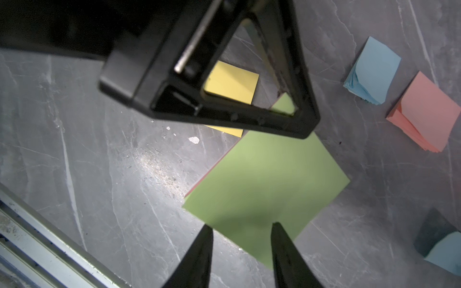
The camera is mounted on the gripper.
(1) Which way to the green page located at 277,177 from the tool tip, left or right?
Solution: Right
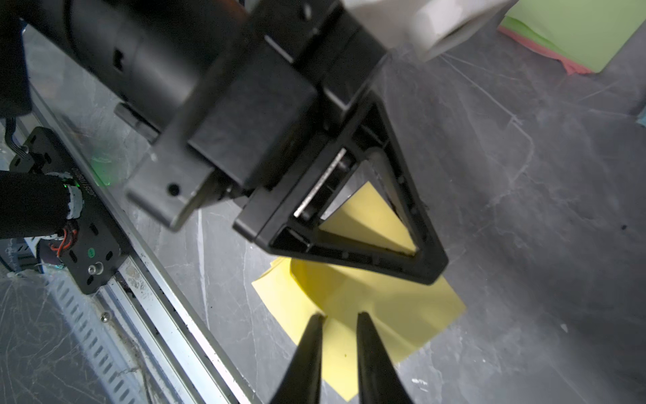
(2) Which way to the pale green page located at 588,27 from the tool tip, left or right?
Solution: Right
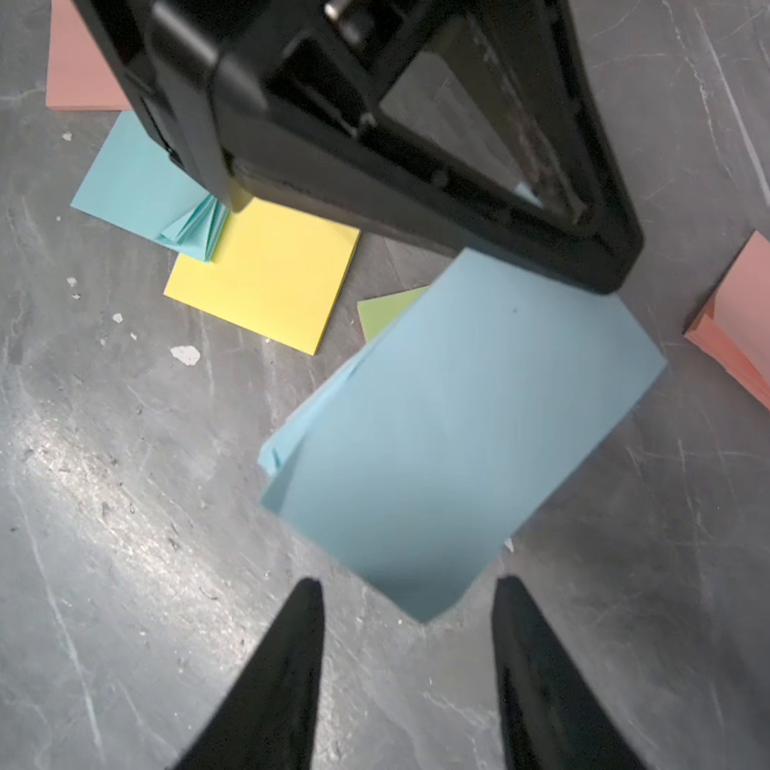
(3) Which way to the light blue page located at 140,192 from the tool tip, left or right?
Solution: Left
